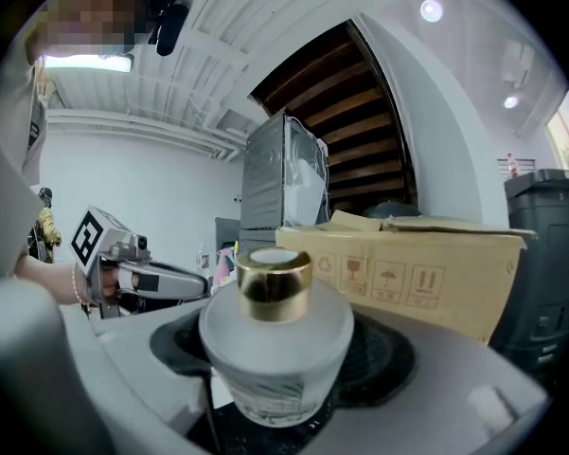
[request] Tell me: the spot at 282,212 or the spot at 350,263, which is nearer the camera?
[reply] The spot at 350,263.
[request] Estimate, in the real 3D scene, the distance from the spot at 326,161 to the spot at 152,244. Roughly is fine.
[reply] Around 2.5 m.
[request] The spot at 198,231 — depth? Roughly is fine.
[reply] Around 2.1 m.
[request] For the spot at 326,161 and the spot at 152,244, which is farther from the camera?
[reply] The spot at 152,244.
